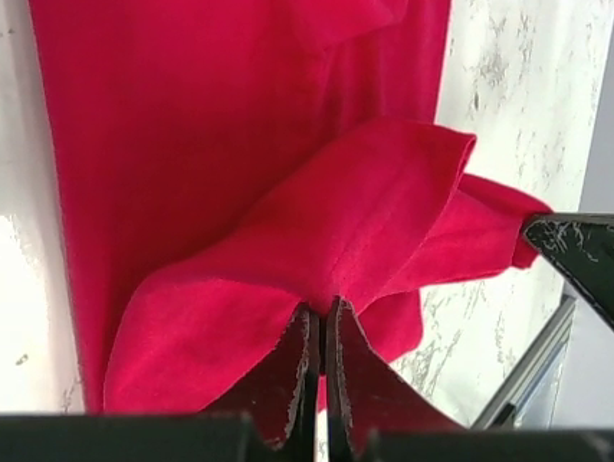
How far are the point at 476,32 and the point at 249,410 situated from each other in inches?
11.97

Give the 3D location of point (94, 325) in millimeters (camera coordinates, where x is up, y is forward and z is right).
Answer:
(-30, 182, -68)

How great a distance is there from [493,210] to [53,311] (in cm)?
18.8

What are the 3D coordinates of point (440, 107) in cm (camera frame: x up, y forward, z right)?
(7.1, 32.0, 7.7)

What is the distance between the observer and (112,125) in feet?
0.539

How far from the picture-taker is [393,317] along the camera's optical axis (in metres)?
0.291

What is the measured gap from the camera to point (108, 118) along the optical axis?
0.535 ft

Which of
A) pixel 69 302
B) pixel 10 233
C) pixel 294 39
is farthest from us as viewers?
pixel 294 39

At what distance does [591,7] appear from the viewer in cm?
46.4

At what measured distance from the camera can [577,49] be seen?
0.467 m

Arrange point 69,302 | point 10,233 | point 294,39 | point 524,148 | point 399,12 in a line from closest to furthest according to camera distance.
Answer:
point 10,233 < point 69,302 < point 294,39 < point 399,12 < point 524,148

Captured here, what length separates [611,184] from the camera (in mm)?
653

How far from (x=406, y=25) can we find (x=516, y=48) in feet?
0.527

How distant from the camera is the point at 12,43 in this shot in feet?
0.472

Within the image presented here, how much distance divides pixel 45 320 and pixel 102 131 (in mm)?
61

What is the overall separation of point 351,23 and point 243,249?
3.88 inches

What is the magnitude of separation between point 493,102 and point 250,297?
24.2 centimetres

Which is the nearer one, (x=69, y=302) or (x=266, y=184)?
(x=69, y=302)

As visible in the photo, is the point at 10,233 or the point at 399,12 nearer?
the point at 10,233

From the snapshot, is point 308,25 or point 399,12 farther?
point 399,12

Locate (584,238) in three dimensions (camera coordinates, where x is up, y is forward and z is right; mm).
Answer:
(-3, 257, 130)

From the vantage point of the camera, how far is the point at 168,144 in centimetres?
17.9

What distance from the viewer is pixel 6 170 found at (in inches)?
6.00
